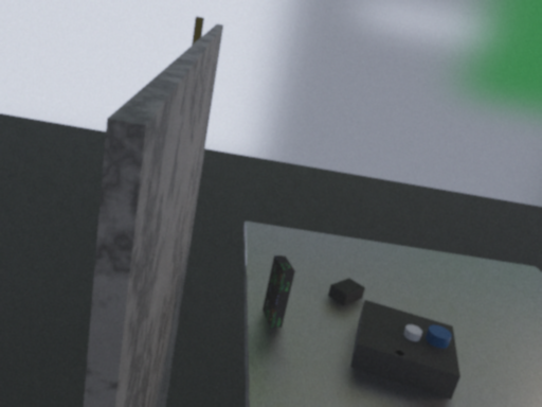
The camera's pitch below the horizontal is 20 degrees.
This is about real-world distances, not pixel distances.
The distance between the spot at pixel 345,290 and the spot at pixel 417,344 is 25.6 cm.
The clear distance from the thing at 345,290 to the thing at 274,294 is 18.2 cm.
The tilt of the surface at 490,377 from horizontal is 0 degrees.
